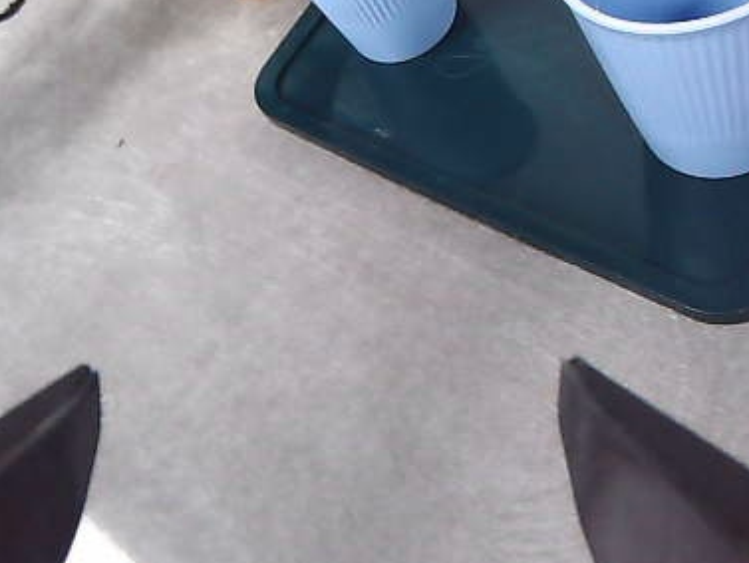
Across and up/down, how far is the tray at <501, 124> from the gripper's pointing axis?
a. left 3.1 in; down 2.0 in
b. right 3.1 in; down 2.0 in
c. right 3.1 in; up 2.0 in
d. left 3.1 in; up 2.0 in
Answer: b
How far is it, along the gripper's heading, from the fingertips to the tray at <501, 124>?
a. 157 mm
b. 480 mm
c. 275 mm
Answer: c
